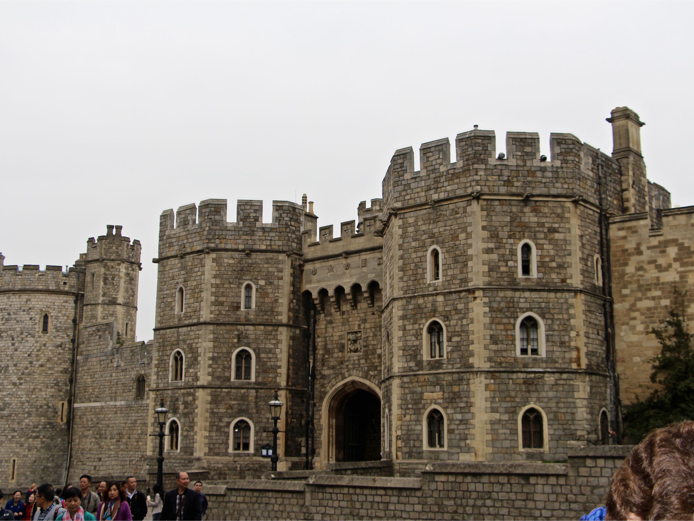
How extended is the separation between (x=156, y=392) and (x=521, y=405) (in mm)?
11842

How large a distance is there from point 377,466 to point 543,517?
5.95 meters

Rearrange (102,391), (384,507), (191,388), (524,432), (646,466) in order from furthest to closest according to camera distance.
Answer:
(102,391) → (191,388) → (524,432) → (384,507) → (646,466)

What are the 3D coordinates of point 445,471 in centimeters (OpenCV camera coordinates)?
(174, 372, 1381)

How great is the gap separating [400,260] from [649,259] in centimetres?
598

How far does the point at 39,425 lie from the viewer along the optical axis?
32.3 meters

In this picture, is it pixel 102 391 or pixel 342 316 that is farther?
pixel 102 391

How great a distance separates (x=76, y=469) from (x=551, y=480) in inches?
959

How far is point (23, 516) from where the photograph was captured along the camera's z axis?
46.4ft

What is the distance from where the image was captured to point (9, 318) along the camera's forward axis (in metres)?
33.2

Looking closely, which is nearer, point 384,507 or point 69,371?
point 384,507

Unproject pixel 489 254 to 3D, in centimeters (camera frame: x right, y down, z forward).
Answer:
(326, -14, 1788)

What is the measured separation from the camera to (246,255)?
78.0 feet

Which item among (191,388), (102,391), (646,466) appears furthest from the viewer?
(102,391)

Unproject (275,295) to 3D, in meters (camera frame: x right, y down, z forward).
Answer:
(-2.19, 1.07, 23.84)

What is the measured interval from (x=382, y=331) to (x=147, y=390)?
478 inches

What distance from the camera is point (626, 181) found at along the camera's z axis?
20.4 metres

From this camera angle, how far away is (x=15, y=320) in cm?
3309

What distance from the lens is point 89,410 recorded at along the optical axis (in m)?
31.9

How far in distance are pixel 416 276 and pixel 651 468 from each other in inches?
654

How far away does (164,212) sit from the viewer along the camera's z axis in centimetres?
2528

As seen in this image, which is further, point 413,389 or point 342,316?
point 342,316

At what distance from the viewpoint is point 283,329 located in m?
23.7
